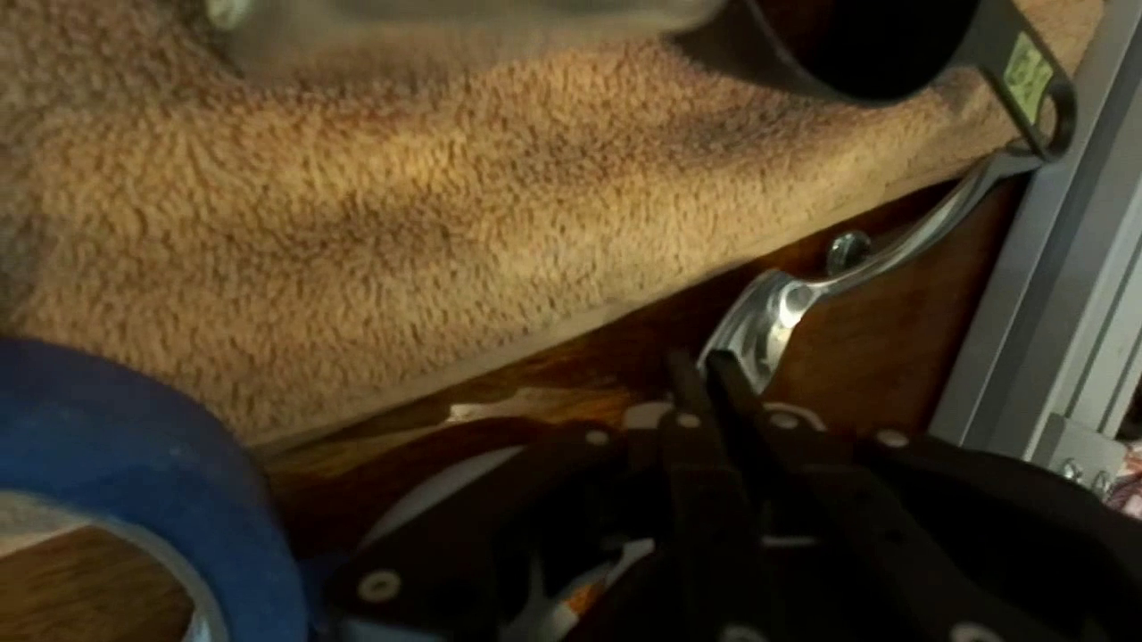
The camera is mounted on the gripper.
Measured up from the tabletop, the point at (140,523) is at three centimetres.
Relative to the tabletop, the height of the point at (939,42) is three centimetres.
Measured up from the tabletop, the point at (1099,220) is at three centimetres.
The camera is thirteen centimetres above the tabletop.
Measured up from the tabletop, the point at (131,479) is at three centimetres.
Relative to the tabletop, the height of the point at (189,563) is three centimetres.
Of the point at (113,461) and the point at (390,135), the point at (113,461) is higher.
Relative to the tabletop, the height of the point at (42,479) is three centimetres.
